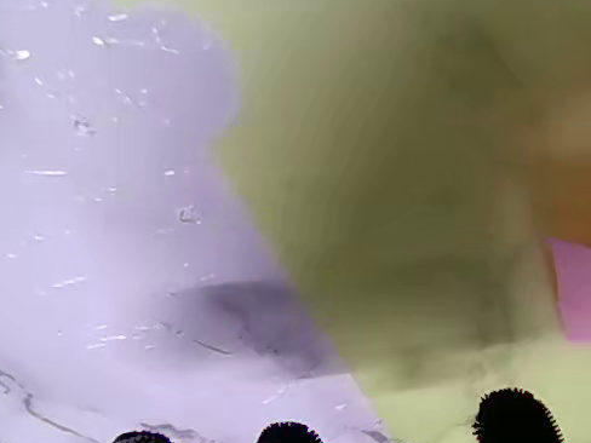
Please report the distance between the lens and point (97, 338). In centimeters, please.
18.3 cm
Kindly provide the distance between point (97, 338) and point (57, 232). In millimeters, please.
33 mm
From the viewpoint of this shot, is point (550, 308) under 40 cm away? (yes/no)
yes
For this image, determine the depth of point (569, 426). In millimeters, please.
218 mm
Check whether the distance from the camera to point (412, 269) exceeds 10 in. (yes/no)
no
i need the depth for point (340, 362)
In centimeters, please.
19.4 cm
